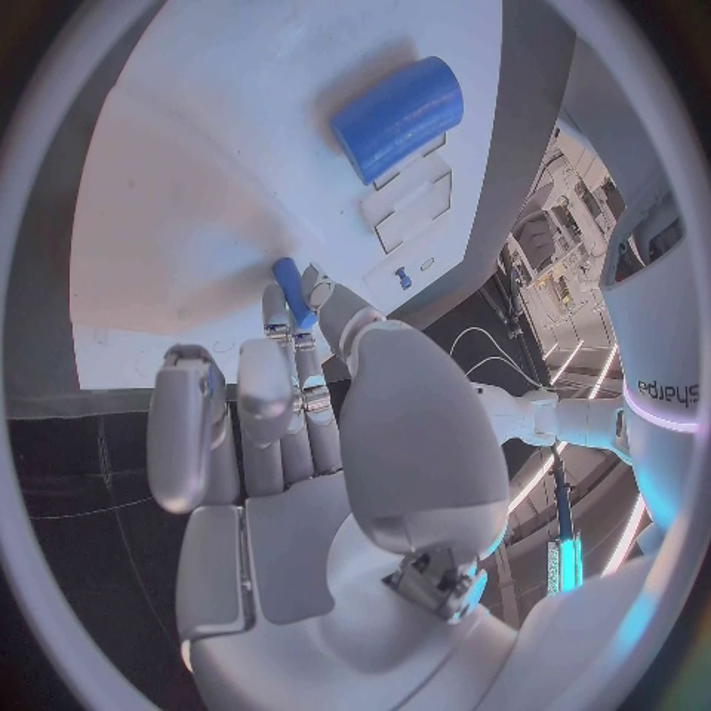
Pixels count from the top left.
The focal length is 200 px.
From where the picture was taken, point (x=184, y=295) is about 4.5 inches away.
In camera coordinates, point (x=493, y=298) has a depth of 25.8 inches.
From the camera's viewpoint, the closer of point (x=473, y=177) and point (x=369, y=142) is point (x=369, y=142).
In camera coordinates, point (x=246, y=234) has a depth of 4.3 inches.
